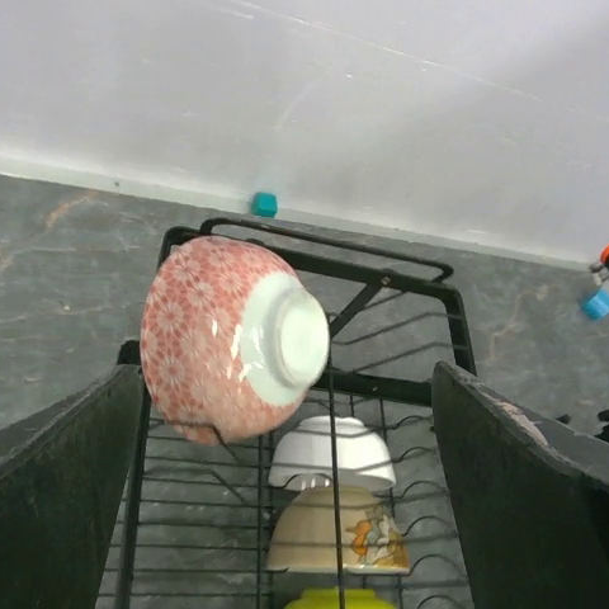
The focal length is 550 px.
1. How big is the sideways gap from the hand to the pink bowl at 235,335, and which way, in cm? Roughly is fine.
Left 2 centimeters.
2. How far the fingers are from the beige bowl at 302,552, in cm? Roughly is fine.
About 31 centimeters.
3. How far does the camera sit from the pink bowl at 235,335, in cm? Roughly is fine.
About 26 centimeters.
